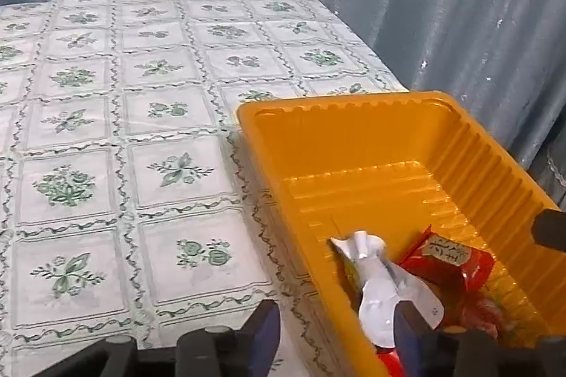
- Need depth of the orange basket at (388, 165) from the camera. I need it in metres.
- 0.428 metres
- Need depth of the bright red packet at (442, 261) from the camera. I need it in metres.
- 0.314 metres
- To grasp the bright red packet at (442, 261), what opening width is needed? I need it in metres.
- 0.033 metres
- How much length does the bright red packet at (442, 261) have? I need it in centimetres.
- 6.1 centimetres
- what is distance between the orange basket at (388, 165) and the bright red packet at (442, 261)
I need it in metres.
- 0.139 metres
